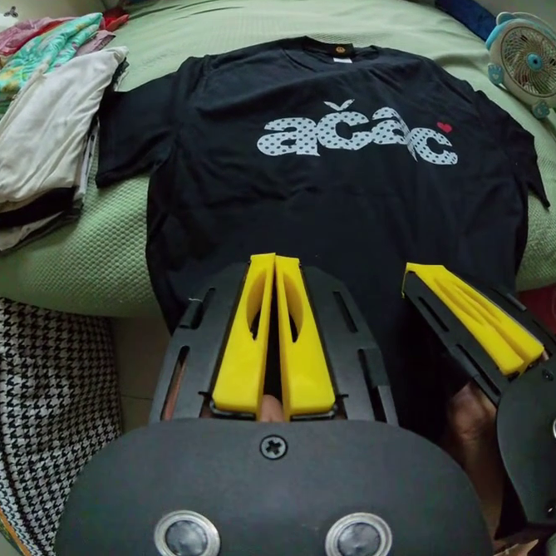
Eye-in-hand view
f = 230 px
Is point (361,244) more in the foreground than point (398,88)?
yes
distance point (107,345) and point (159,312)
Give it in cm.
48.8 cm
distance from camera to point (396,271) (cm)?
20.4 cm
